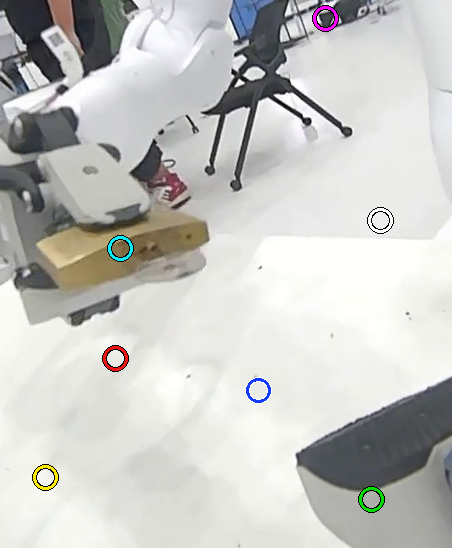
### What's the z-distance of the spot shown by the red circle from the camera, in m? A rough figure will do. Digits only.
0.44

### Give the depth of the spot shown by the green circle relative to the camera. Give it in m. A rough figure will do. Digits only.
0.09

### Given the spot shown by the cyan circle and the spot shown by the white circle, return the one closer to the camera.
spot shown by the cyan circle

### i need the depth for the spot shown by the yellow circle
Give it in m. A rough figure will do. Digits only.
0.36

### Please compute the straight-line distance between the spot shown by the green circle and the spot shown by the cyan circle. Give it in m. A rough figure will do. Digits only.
0.10

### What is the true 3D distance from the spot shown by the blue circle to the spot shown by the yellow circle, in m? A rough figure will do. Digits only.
0.14

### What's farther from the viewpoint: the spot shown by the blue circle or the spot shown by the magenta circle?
spot shown by the magenta circle

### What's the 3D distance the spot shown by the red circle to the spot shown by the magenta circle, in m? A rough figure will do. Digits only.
5.35

